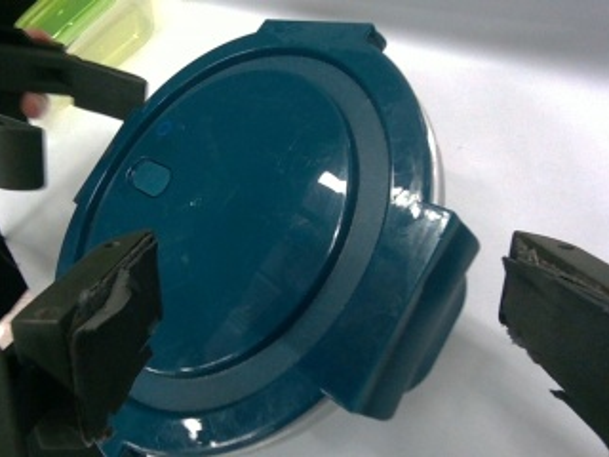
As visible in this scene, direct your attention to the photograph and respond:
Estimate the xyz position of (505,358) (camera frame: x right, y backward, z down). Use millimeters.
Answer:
(67, -139, 43)

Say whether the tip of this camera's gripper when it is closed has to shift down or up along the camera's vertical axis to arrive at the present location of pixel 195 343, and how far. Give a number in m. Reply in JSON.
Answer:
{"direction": "down", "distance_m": 0.026}

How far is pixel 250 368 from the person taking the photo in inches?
4.06

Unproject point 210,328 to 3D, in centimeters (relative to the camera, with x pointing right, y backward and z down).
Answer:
(-2.6, -11.3, 2.7)

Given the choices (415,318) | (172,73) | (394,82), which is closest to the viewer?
(415,318)

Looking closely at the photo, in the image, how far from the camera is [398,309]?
0.298ft

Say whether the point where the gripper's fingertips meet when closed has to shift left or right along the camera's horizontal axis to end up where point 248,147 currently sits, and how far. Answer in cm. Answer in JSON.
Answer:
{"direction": "left", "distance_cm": 2.4}

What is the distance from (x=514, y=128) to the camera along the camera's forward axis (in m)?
0.17

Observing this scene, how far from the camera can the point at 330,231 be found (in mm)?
106

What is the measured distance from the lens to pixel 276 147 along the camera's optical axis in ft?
0.41

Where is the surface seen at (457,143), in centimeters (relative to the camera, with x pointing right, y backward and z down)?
(6.5, -17.6, -3.6)

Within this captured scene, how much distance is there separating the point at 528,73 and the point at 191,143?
0.14 meters

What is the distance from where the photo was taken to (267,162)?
4.96 inches

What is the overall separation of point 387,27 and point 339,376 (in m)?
0.20

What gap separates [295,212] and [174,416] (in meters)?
0.06

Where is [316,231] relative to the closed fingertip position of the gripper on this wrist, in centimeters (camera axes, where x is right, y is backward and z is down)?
(-0.3, 0.5, -0.6)

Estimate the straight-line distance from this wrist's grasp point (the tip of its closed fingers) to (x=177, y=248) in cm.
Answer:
4.9

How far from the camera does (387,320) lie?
91mm

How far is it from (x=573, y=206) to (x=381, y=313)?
98 mm

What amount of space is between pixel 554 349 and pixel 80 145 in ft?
1.17

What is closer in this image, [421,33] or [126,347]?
[126,347]

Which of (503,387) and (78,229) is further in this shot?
(78,229)

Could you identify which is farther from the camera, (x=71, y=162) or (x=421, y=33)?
(x=71, y=162)

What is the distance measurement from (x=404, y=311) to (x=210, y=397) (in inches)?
2.15

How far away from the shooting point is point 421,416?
0.14 m

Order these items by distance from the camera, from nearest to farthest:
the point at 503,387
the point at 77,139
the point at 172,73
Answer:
the point at 503,387 < the point at 172,73 < the point at 77,139

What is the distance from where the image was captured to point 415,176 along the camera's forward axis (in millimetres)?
101
